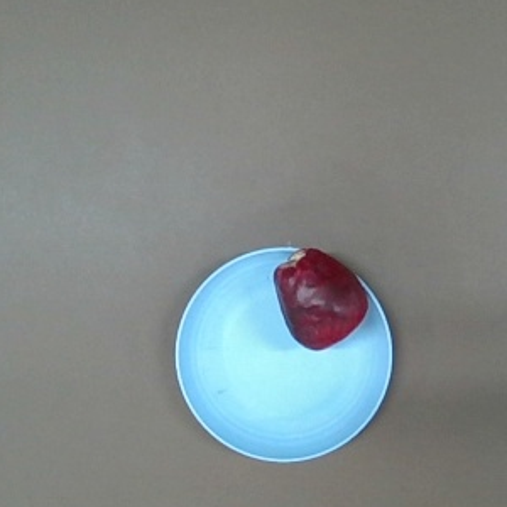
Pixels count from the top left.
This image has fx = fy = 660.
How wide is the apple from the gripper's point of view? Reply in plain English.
The apple measures 68mm across.
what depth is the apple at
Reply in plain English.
The apple has a depth from the camera of 534mm.
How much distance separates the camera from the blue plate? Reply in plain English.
The blue plate is at a depth of 625mm.
